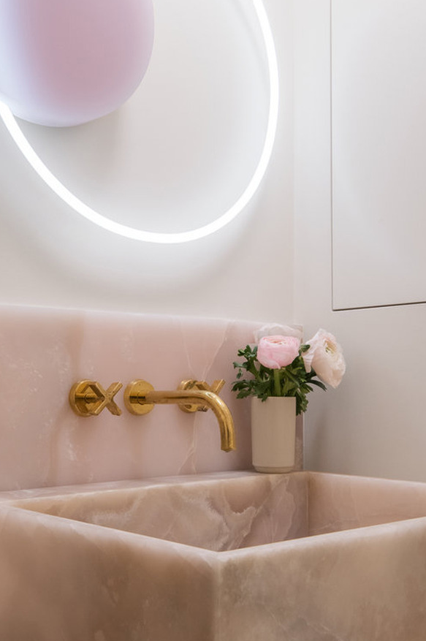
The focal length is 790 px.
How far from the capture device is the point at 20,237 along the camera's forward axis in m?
1.06

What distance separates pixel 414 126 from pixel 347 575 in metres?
0.80

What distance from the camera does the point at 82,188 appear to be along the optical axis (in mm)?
1145

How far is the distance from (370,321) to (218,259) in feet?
0.89

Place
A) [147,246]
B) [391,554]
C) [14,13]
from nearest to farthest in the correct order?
[391,554] → [14,13] → [147,246]

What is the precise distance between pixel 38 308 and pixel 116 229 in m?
0.20

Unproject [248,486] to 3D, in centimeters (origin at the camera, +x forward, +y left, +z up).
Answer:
(117, -5, -25)

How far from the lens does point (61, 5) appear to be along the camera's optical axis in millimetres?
1027

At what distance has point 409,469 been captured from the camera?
1.22 m

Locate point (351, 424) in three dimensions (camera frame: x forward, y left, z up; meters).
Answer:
(1.32, -0.23, -0.17)

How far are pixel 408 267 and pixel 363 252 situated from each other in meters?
0.10

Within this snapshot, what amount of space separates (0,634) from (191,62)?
36.4 inches

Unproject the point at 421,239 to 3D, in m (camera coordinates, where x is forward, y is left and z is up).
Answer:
(1.24, -0.32, 0.13)

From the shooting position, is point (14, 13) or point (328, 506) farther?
point (328, 506)

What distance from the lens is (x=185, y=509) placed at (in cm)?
107

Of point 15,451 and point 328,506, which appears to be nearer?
point 15,451

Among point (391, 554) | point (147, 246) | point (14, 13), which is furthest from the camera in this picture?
point (147, 246)

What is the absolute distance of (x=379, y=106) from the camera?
4.35 ft

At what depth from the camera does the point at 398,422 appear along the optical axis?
125 centimetres

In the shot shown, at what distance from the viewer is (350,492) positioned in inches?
47.1

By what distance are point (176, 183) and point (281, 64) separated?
37cm

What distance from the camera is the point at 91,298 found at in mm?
1134
